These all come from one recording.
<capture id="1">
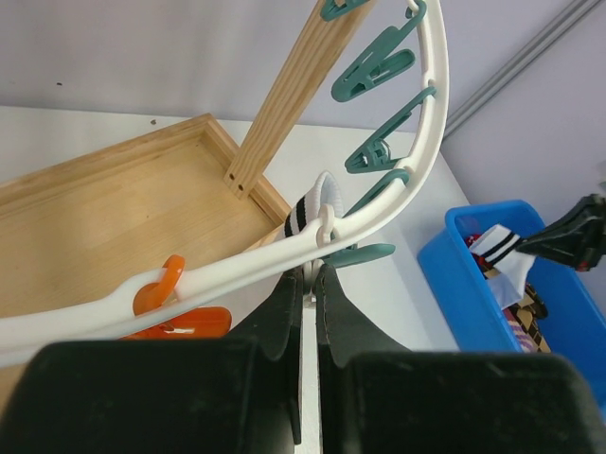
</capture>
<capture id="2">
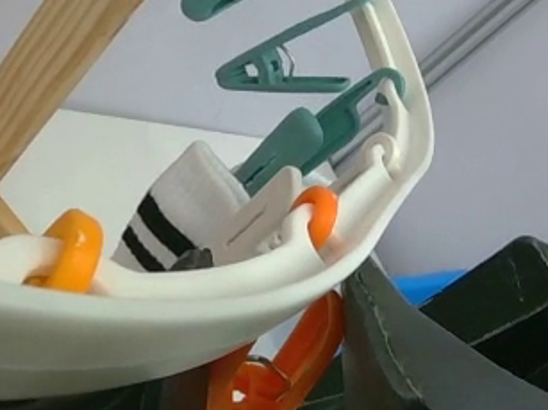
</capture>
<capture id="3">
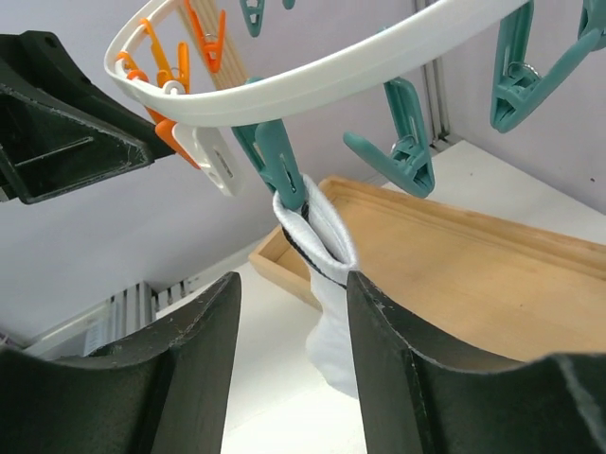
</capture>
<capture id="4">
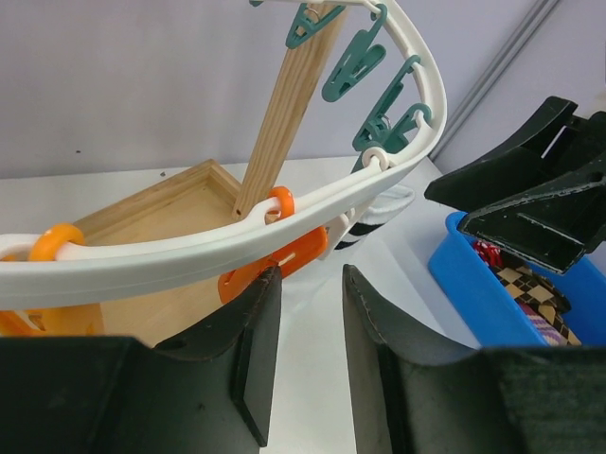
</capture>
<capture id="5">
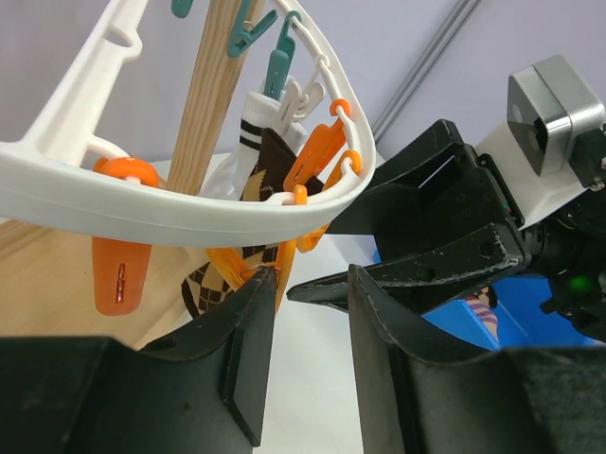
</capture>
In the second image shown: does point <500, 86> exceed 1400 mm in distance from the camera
No.
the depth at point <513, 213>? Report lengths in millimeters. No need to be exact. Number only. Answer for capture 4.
228
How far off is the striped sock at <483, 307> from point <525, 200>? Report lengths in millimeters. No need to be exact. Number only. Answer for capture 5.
621
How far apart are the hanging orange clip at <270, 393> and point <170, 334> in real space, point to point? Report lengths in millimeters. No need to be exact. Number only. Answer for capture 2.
63
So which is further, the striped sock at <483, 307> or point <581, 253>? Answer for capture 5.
striped sock at <483, 307>
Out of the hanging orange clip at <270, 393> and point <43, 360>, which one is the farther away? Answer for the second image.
hanging orange clip at <270, 393>
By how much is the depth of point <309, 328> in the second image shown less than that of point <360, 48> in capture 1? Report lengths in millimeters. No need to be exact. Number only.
504
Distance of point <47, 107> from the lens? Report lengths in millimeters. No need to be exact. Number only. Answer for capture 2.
473
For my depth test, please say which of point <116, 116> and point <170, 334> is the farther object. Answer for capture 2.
point <116, 116>
